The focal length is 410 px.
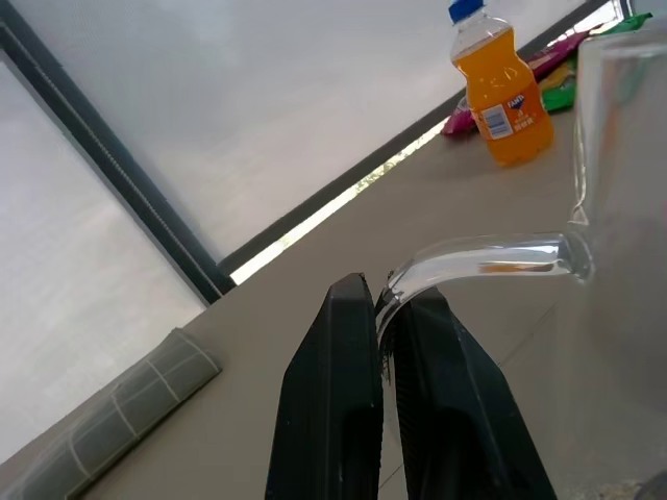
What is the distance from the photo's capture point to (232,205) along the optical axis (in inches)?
28.14

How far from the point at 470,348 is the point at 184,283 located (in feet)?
2.305

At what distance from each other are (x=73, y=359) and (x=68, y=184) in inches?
10.84

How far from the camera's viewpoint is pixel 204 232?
0.703m

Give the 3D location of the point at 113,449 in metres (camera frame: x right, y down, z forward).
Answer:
(-0.173, 0.156, 0.318)

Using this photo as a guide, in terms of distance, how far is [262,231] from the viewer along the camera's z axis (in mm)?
729

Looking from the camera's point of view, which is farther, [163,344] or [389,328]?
[163,344]

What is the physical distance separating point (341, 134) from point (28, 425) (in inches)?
27.41

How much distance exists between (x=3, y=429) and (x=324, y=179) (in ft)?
2.103

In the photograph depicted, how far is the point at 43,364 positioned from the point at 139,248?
22.4 cm

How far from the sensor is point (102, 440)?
32.0cm

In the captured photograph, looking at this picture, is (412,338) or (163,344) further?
(163,344)

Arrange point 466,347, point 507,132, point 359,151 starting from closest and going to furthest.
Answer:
point 466,347 → point 507,132 → point 359,151

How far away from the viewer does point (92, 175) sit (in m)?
0.645

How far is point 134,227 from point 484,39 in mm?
580

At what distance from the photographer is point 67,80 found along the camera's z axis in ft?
2.022

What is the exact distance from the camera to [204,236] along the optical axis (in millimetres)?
703

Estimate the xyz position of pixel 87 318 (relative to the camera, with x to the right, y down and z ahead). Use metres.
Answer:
(-0.393, 0.108, 0.648)

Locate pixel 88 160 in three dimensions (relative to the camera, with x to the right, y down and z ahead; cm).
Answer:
(-38.6, -14.1, 64.0)

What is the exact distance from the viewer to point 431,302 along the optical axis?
3.03 inches

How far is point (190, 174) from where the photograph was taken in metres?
0.686

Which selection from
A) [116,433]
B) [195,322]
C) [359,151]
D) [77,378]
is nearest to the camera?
[116,433]

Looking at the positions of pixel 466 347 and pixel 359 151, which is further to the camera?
pixel 359 151
